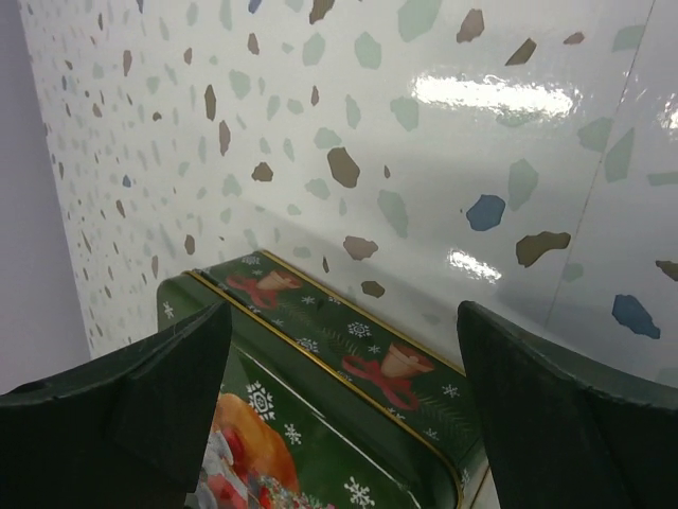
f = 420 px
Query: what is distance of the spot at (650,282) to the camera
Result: It's about 12.2 cm away.
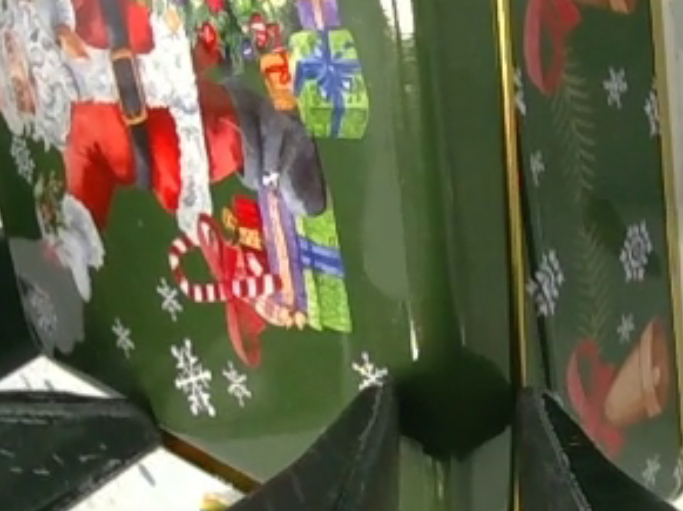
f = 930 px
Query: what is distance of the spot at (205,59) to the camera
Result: It's about 16.0 cm away.
